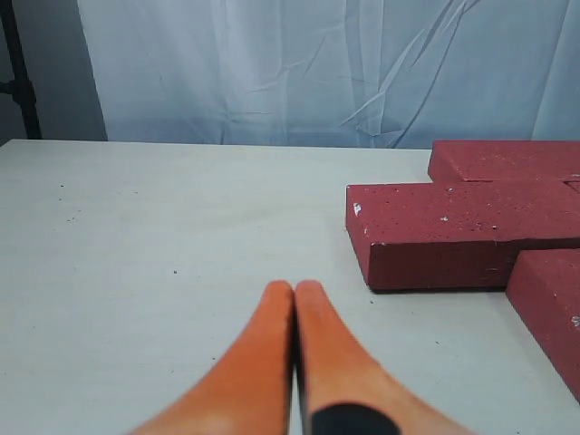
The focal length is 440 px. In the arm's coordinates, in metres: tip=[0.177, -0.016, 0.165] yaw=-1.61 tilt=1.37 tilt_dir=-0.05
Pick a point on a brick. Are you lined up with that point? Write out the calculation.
Brick: at (421, 235)
Where the gripper would land if it went straight down: below the image
Error right in the image ≈ 0.123 m
Error up in the image ≈ 0.228 m
Image right, in the arm's axes = (cos(yaw), sin(yaw)) = (cos(-1.61), sin(-1.61)) = (-0.039, -0.999)
Image up, in the arm's axes = (-sin(yaw), cos(yaw)) = (0.999, -0.039)
Move = error right × image right + error up × image up = 0.123 × (-0.039, -0.999) + 0.228 × (0.999, -0.039) = (0.223, -0.132) m
New position = tip + move = (0.177, -0.016) + (0.223, -0.132) = (0.400, -0.148) m
Distance to move = √(0.223² + (-0.132)²) = 0.259 m
Lined up (within 0.02 m)? 0.259 ≥ 0.02, so no
